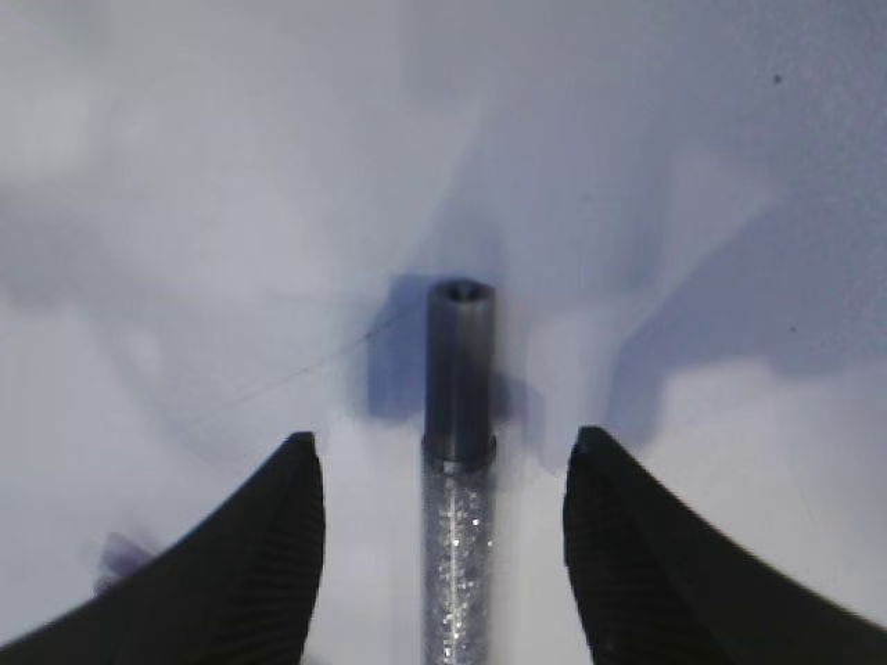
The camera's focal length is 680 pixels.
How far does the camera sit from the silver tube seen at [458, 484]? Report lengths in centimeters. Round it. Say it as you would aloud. twelve centimetres
